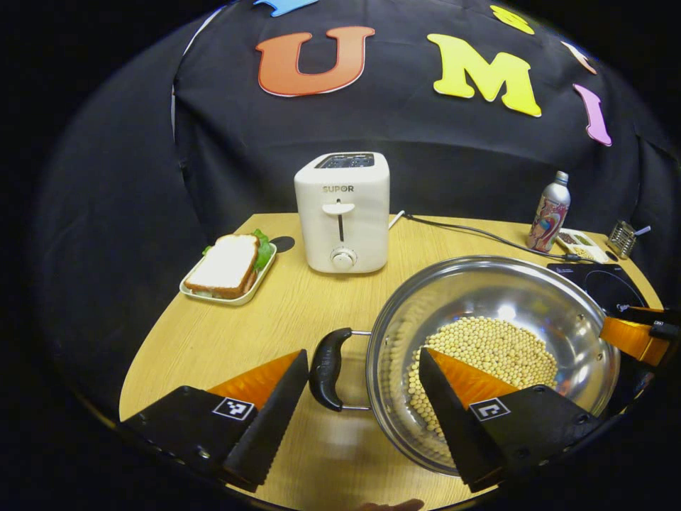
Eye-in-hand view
1. Which is further off, the steel pot at 486,284 or the sandwich at 228,266?
sandwich
2. Which is further off, the wooden table at 251,326 or the point at 393,319?
wooden table at 251,326
3. Which is further off, the point at 425,152 or the point at 239,199?
point at 239,199
4. Which is further off, the white toaster at 343,213 or the point at 544,235?
point at 544,235
5. Which is further off, the point at 207,260 or the point at 530,167?
point at 530,167
6. depth from camera for the point at 469,121
Answer in cm. Leave out the unit.
39.8
